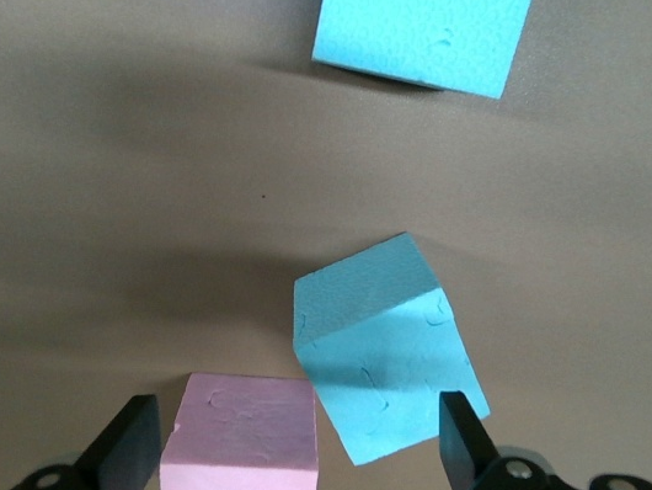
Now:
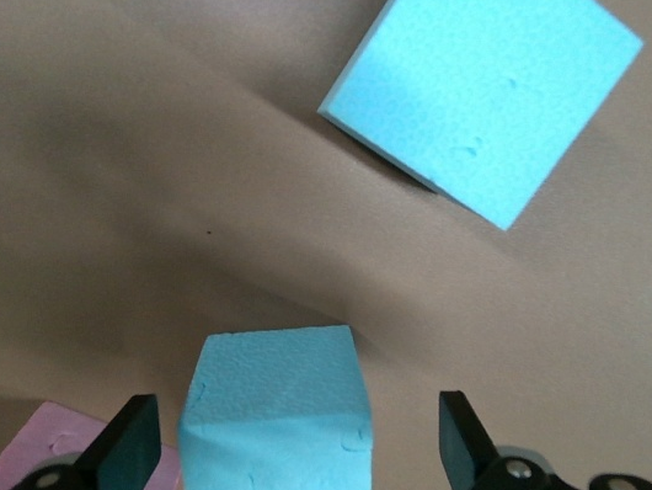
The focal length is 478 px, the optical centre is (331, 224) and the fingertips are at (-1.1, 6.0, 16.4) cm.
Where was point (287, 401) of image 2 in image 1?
[372, 304]
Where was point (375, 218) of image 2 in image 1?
[397, 132]
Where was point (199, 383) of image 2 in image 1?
[300, 315]
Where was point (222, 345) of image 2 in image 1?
[308, 283]
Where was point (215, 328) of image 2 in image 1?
[299, 272]
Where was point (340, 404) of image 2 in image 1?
[415, 291]
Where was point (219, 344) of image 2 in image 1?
[306, 283]
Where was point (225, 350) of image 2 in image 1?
[312, 285]
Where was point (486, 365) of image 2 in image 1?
[542, 224]
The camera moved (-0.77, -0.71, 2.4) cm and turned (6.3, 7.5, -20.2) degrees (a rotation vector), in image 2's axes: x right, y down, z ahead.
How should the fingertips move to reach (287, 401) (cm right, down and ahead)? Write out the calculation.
In image 1: (372, 304)
Lens distortion: small
With the camera's turn undone = (372, 304) rotated by (-6.3, -7.5, 20.2) degrees = (270, 357)
Shift in y = 357 − 401 = -44 px
Pixels from centre = 357 − 224 = 133 px
Depth = (focal length × move down − pixels from centre × move ahead) / shift = (478 × (-0.71) − 133 × 2.4) / (-44) = (-339.38 − 319.2) / (-44) = -658.58 / (-44) = 15.0 cm
Right of the camera = (x − centre x) × depth / focal length = (287 − 331) × 15.0 / 478 = -1.4 cm
Down from the camera = (y − centre y) × depth / focal length = (401 − 224) × 15.0 / 478 = 5.6 cm
Offset = (right, down, depth) − fingertips = (-1.4, 5.6, 15.0) − (-1.1, 6.0, 16.4) = (-0.3, -0.4, -1.4) cm
Is that point where the fingertips would close? yes
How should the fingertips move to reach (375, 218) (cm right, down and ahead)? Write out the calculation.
In image 1: (397, 132)
Lens distortion: small
With the camera's turn undone = (397, 132) rotated by (-6.3, -7.5, 20.2) degrees = (353, 202)
Shift in x = 353 − 375 = -22 px
Pixels from centre = 353 − 331 = 22 px
Depth = (focal length × move right − pixels from centre × move ahead) / shift = (478 × (-0.77) − 22 × 2.4) / (-22) = (-368.06 − 52.8) / (-22) = -420.86 / (-22) = 19.1 cm
Right of the camera = (x − centre x) × depth / focal length = (375 − 331) × 19.1 / 478 = 1.8 cm
Down from the camera = (y − centre y) × depth / focal length = (218 − 224) × 19.1 / 478 = -0.2 cm
Offset = (right, down, depth) − fingertips = (1.8, -0.2, 19.1) − (-1.1, 6.0, 16.4) = (2.9, -6.2, 2.7) cm
Is that point where the fingertips would close? no
